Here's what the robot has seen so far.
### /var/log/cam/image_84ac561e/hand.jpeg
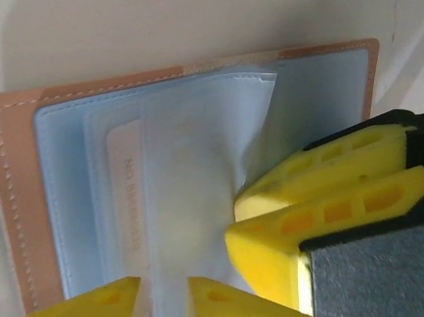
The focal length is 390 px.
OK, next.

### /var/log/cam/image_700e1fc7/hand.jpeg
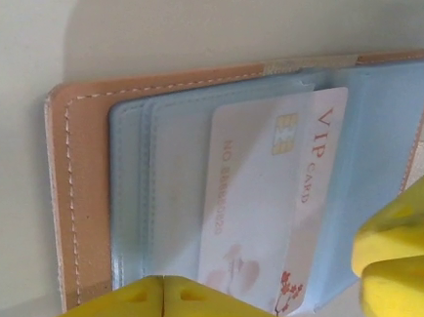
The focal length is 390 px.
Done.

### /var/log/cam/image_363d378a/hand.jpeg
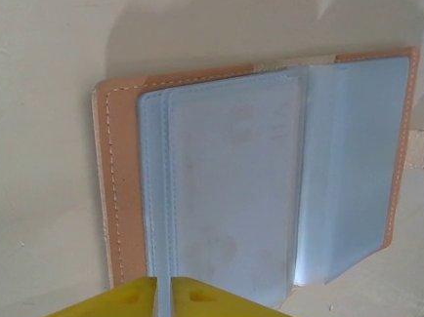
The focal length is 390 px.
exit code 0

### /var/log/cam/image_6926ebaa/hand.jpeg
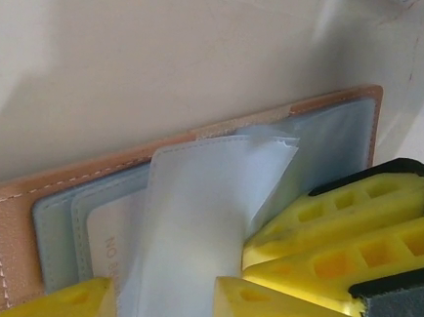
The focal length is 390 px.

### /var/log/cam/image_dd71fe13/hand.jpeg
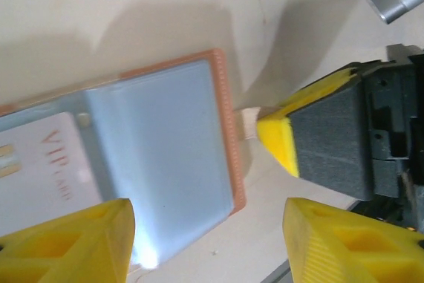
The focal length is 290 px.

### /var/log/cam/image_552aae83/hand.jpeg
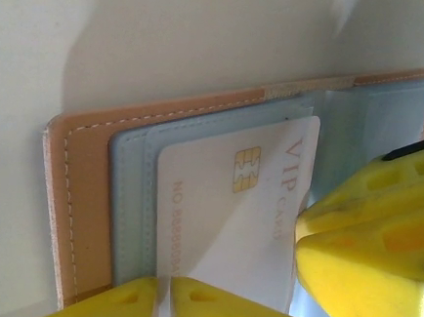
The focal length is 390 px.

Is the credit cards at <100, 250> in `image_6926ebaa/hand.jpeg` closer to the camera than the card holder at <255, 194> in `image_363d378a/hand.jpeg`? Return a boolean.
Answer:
true
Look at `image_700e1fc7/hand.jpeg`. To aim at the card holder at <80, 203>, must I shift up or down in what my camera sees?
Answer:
up
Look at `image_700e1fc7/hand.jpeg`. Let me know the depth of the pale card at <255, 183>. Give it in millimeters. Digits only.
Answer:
111
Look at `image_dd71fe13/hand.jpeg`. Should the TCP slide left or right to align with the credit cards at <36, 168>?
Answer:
left
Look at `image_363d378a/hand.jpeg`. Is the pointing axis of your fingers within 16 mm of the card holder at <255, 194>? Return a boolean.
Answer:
false
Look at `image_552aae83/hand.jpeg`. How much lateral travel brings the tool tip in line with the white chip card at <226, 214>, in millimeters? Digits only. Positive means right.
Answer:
+16
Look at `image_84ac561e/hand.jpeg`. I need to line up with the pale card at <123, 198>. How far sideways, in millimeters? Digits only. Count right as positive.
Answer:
-12
